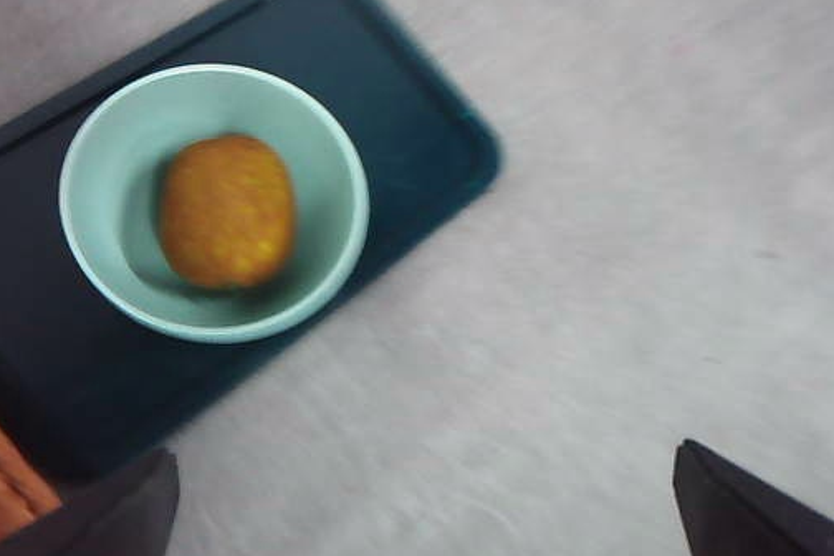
Operator: Someone sees this photo directly on a screen. Which half, left or right, should they look at to find the orange-brown fruit?
Robot: left
Operator: If this image were projected onto a see-through screen, is the orange-brown fruit on the left or right for viewers behind the screen?
Robot: right
